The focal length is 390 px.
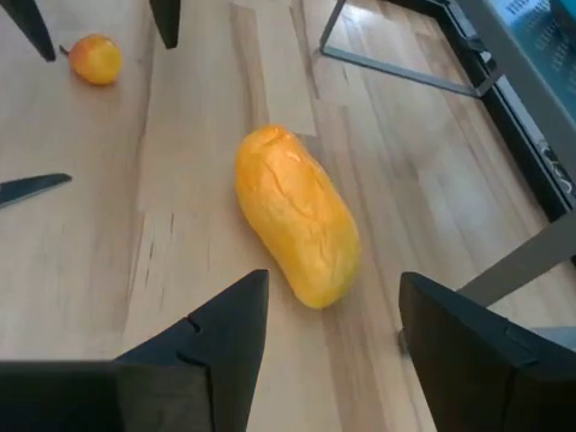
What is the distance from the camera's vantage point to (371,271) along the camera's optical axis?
0.272 m

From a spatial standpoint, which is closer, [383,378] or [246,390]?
[246,390]

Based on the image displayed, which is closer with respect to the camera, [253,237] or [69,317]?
[69,317]

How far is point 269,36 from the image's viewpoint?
395 mm

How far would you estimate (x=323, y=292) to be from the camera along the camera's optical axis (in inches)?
8.45

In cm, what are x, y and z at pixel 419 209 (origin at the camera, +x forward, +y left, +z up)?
(32.6, -11.2, 0.6)

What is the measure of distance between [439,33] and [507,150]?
232mm

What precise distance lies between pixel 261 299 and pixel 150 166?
195 millimetres

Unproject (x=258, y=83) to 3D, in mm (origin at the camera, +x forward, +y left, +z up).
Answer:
(345, 25, 117)

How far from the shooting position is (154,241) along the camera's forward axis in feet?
0.755

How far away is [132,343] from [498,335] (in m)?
0.178

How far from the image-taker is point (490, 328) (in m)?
0.069

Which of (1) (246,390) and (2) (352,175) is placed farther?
(2) (352,175)

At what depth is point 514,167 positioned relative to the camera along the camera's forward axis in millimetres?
422

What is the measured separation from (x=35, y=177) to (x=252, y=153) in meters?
0.124

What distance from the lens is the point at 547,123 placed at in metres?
0.157

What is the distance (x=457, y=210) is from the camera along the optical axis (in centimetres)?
34.4

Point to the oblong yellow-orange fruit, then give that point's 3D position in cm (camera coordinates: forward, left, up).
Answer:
[297, 216], at (21.8, -0.5, 0.0)
